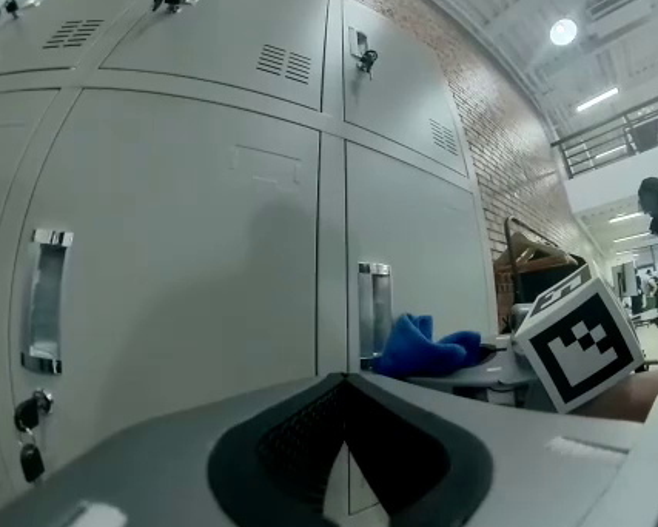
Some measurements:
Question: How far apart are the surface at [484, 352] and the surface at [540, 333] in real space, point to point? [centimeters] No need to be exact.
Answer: It comes to 9 centimeters.

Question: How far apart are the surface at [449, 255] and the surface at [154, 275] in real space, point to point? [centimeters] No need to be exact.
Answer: It comes to 33 centimeters.

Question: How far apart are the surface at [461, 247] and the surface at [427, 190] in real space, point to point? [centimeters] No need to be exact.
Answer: It comes to 10 centimeters.

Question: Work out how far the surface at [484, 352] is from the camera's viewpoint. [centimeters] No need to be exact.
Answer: Looks like 18 centimeters.

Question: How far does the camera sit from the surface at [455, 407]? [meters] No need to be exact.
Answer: 0.07 meters.

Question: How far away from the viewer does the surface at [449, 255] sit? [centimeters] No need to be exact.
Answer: It's about 30 centimeters away.

